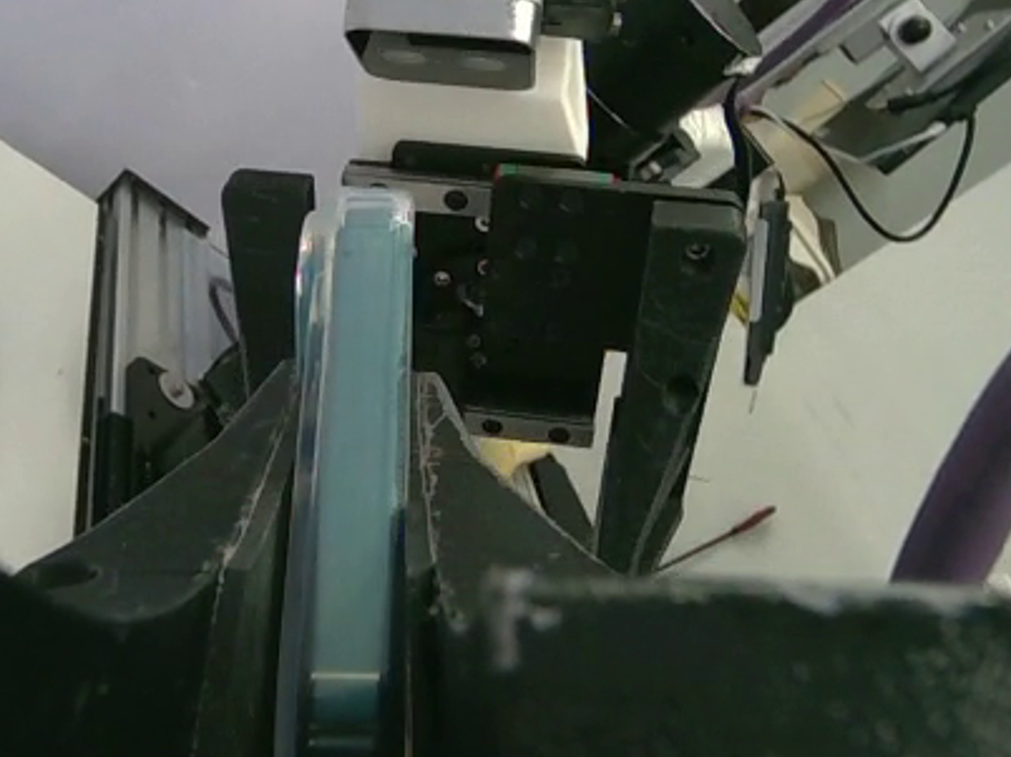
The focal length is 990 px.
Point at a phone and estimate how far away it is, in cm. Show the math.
Location: (353, 388)
Edges: (289, 524), (402, 526)
Size in the image = √((402 - 289)² + (526 - 524)²) = 113 px
True size ≈ 1.1 cm
Depth = focal length · true size / size in the image = 990 · 1.1 / 113 = 9.6 cm
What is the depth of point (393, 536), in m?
0.087
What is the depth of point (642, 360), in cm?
23.4
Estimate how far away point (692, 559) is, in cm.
239.2
